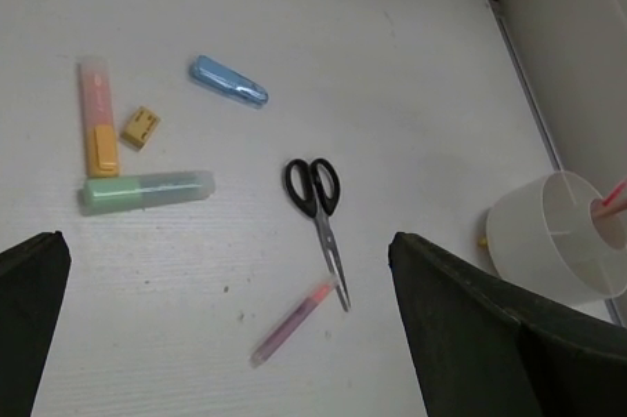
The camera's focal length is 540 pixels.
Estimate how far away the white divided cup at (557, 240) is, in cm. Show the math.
Actual span ≈ 14.3 cm
Endpoints: (492, 256), (622, 226)
Span in pixels = √((622 − 492)² + (256 − 226)²) = 133 px
Distance = focal length × actual span ÷ span in pixels = 540 × 14.3 ÷ 133 = 58.1 cm
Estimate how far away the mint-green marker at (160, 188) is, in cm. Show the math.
Actual span ≈ 11.8 cm
Endpoints: (81, 198), (213, 182)
Span in pixels = √((213 − 81)² + (198 − 182)²) = 133 px
Distance = focal length × actual span ÷ span in pixels = 540 × 11.8 ÷ 133 = 47.9 cm
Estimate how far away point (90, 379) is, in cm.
38.5
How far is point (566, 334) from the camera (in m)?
0.076
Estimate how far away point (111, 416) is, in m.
0.382
